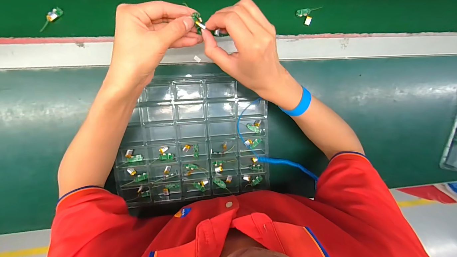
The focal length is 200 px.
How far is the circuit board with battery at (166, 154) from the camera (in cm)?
38.2
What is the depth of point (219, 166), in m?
0.400
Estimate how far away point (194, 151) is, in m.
0.382
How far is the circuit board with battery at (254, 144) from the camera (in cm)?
40.1
